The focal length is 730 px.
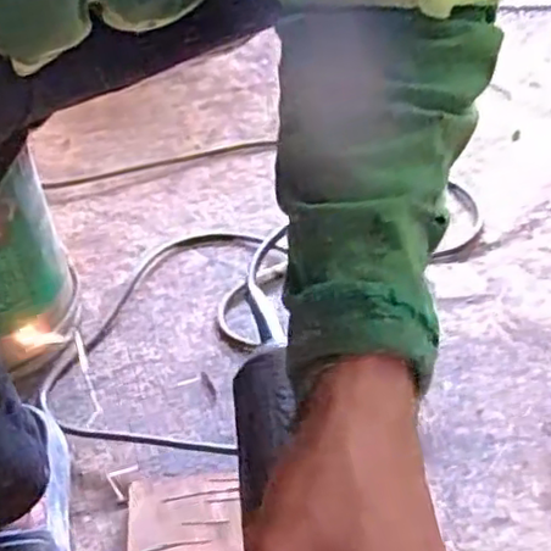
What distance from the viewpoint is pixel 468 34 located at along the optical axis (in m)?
0.33

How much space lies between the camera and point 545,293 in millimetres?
700

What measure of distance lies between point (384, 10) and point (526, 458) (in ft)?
1.17

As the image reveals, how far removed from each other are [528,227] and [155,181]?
403mm

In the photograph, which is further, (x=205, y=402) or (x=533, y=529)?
(x=205, y=402)

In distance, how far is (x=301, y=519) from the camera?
0.909 feet

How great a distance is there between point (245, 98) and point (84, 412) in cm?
58.5

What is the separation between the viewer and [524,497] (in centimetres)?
50.8

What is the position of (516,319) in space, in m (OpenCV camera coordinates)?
(0.207, 0.043, 0.664)

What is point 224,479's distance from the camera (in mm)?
509

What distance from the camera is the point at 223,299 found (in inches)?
27.16

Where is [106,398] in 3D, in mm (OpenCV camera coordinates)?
(-140, 101, 589)

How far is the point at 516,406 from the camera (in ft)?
1.93

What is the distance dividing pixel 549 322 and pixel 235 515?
34.0 cm

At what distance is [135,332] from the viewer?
65.8cm

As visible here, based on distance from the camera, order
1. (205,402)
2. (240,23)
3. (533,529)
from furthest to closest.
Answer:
(240,23)
(205,402)
(533,529)

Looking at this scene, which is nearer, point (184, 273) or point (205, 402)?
point (205, 402)

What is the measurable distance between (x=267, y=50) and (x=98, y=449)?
749mm

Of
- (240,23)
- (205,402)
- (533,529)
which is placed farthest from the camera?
(240,23)

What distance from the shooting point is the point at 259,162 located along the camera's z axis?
2.959 feet

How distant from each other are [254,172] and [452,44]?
568 mm

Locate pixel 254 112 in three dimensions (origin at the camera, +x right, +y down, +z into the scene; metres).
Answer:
(-0.032, -0.199, 1.006)
